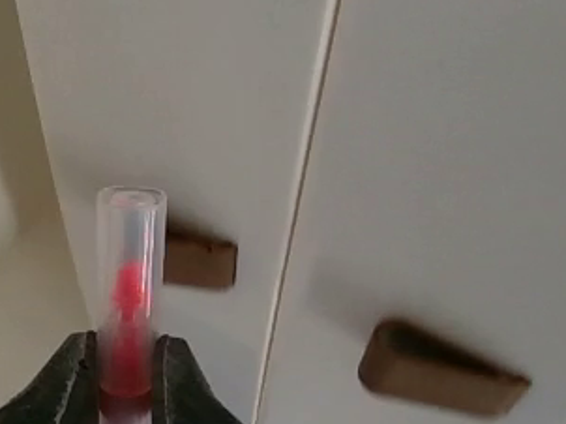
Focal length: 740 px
point x=454, y=92 depth value: 13 centimeters
distant one of point x=503, y=280, point x=400, y=25: point x=503, y=280
depth at point x=428, y=49: 13 centimeters
camera range to point x=525, y=2: 11 centimeters
point x=400, y=25 → point x=503, y=280 length: 6 centimeters
